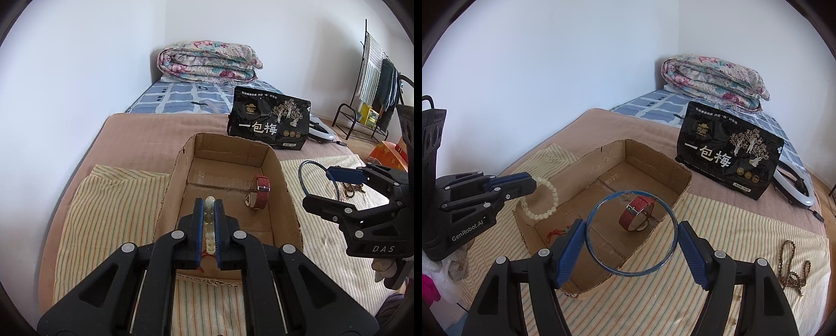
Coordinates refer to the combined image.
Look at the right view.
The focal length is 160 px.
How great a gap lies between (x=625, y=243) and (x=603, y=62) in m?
0.67

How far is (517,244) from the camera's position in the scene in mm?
215

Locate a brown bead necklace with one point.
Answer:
[791, 282]

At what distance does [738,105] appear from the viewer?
77.3 cm

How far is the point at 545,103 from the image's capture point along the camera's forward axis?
40.7 cm

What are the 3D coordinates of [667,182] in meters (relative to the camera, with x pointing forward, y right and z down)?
(0.306, 0.073, 0.006)

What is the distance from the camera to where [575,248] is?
0.09m

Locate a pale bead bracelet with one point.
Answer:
(541, 199)

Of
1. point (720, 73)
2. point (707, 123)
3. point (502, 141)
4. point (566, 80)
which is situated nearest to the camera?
point (707, 123)

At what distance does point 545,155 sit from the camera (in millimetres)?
387

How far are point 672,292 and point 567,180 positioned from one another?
24.7 cm

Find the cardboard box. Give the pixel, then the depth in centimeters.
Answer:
(577, 165), 27.4 centimeters

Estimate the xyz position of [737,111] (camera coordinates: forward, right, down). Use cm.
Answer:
(79.3, 69.5, -44.1)

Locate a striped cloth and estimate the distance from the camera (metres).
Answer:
(719, 232), 0.236 metres

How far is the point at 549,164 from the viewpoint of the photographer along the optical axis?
36.0 cm

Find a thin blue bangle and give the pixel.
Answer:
[592,216]

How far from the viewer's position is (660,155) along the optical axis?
0.29 meters

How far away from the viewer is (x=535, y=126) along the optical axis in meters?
0.41

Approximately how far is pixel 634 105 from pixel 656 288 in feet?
2.44

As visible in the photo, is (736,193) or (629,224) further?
(736,193)

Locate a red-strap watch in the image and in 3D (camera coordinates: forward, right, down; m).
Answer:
[636,214], at (0.206, 0.008, 0.046)

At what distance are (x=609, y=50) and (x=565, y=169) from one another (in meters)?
0.59

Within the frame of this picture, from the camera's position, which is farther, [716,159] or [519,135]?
[519,135]
